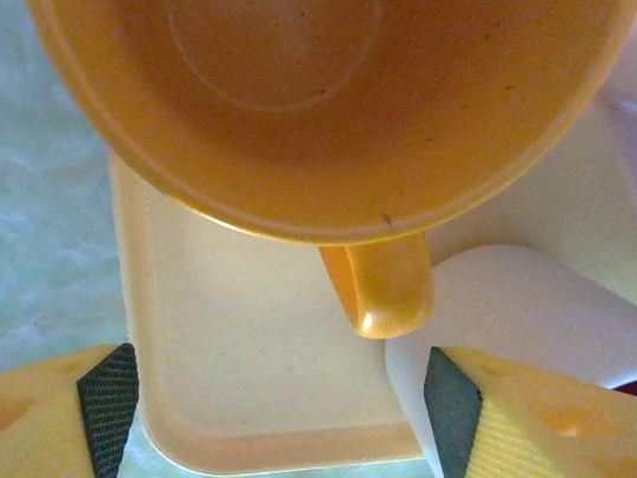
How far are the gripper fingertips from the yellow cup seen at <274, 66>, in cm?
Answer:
~8.8 cm.
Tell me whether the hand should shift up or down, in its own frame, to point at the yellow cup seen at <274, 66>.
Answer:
Up.
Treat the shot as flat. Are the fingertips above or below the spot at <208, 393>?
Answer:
Above.
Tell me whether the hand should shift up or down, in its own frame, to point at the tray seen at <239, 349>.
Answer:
Down.
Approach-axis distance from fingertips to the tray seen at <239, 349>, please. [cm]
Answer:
~6.0 cm.
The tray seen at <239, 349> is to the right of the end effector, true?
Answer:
No.
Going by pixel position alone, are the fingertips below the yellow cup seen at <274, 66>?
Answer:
Yes.
